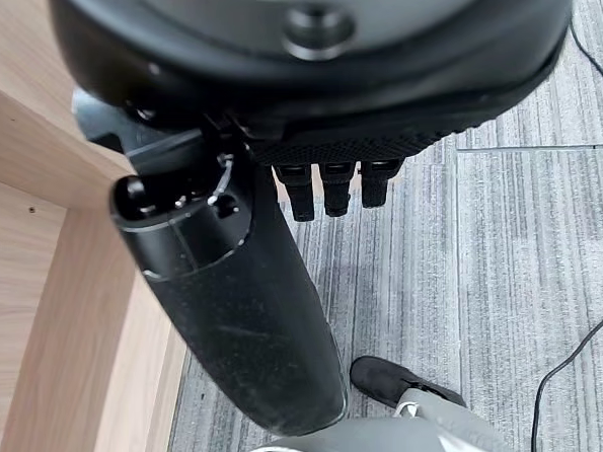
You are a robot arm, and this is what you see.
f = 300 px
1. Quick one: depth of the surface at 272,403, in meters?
The depth is 0.108 m.
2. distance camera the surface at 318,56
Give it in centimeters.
Roughly 5.1 cm.
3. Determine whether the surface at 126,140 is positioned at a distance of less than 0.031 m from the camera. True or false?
false
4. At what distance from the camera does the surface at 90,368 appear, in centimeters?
The depth is 57.8 cm.
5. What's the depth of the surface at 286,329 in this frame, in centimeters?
That's 9.1 cm.
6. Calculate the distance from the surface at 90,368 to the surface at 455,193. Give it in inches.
My estimate is 31.2 in.
